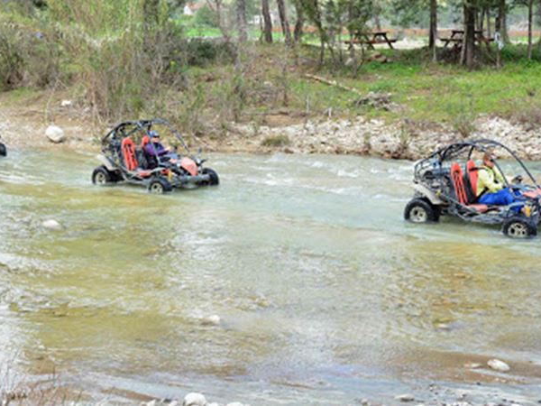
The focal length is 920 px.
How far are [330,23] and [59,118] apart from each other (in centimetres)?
871

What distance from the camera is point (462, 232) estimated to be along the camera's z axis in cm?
1392

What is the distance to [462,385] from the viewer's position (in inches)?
281

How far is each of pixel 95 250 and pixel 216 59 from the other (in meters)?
18.2

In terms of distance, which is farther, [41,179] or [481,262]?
[41,179]

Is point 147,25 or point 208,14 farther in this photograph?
point 208,14

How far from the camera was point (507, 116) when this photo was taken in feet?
76.2

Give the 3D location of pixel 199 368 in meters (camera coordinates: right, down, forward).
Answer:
(-0.59, 1.38, 7.69)

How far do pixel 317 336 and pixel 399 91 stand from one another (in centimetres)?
1852

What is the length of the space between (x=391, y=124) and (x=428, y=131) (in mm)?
1109

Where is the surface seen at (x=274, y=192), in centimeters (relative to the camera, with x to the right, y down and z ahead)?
(8, -20, 1767)

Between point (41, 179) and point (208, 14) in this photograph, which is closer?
point (41, 179)

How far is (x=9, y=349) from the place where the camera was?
8059 millimetres

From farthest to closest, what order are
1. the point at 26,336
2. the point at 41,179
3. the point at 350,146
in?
1. the point at 350,146
2. the point at 41,179
3. the point at 26,336

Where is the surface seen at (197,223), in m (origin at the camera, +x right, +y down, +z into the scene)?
(-1.14, 0.32, 14.49)

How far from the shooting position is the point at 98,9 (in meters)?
24.1

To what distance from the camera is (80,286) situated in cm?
1043

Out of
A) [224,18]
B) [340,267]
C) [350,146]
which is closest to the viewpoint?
[340,267]

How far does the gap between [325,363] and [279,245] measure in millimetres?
5125

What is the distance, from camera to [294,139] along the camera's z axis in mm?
23389

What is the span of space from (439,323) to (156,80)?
1786 centimetres

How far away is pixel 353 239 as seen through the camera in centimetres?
1340

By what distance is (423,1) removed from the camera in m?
29.7
